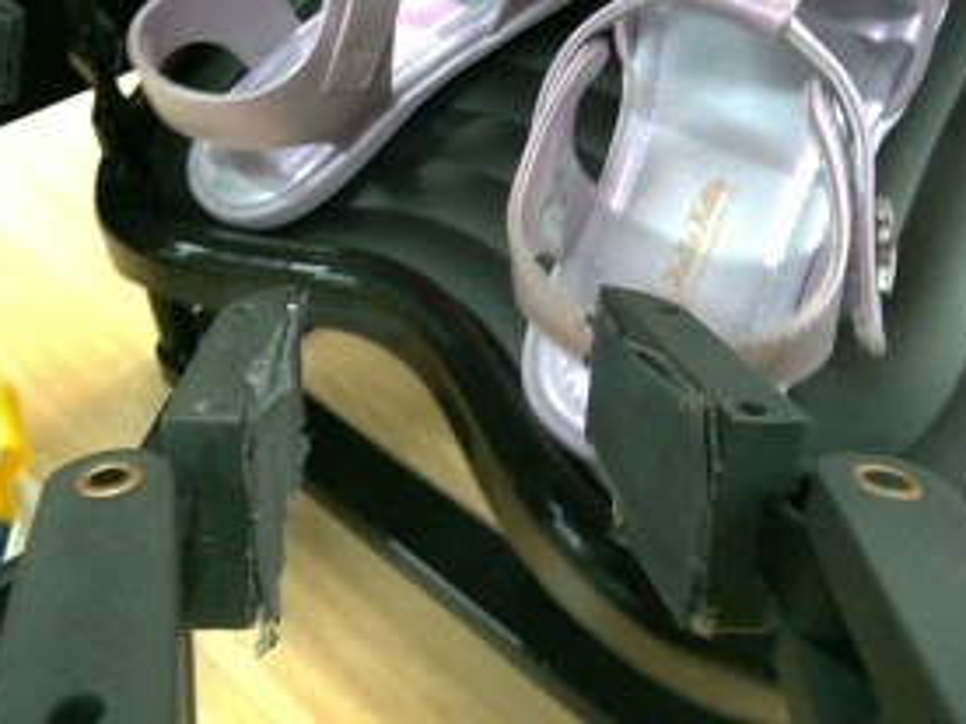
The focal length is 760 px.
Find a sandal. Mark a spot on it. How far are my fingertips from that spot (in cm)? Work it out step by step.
Where the fingertips would meet: pixel (443, 361), depth ≈ 11.2 cm
Sandal: pixel (775, 106), depth ≈ 17.0 cm
Ahead = object depth - fingertip depth = 17.0 - 11.2 = 5.8 cm
Right of the fingertips ≈ 7.9 cm
Down from the fingertips ≈ -5.3 cm
Total distance = √(ahead² + right² + down²) = √(5.8² + 7.9² + (-5.3)²) = 11.1 cm
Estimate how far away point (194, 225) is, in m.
0.223
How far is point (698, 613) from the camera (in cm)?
7.9
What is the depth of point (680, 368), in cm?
8.3
